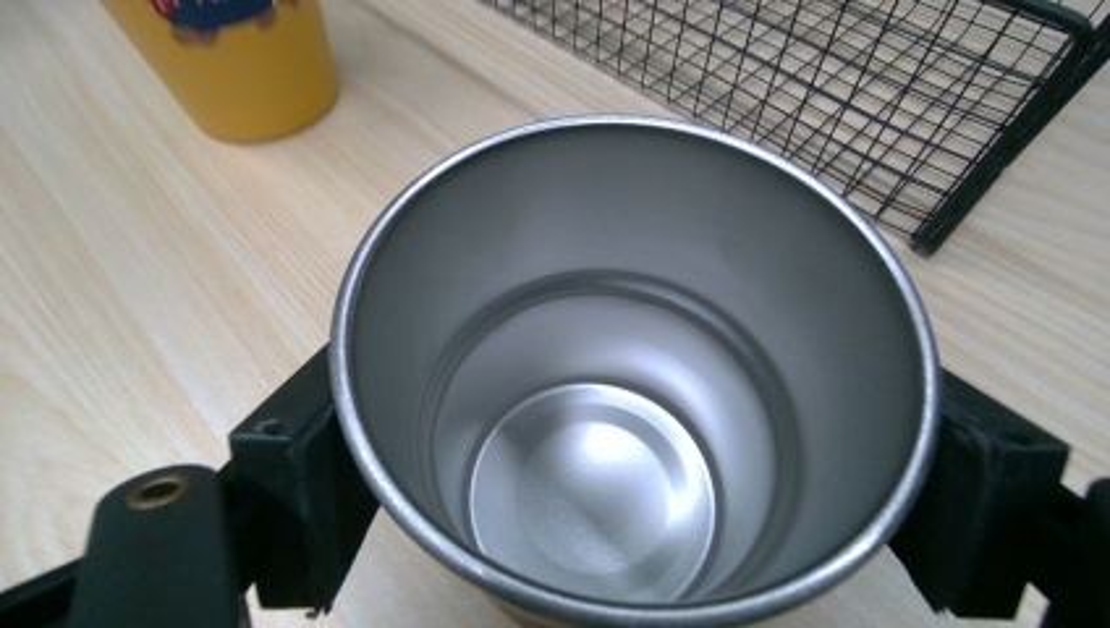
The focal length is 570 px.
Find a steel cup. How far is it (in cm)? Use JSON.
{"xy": [634, 365], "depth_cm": 12.1}
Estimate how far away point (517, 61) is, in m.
0.252
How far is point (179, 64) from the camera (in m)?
0.190
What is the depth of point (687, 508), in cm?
11.2
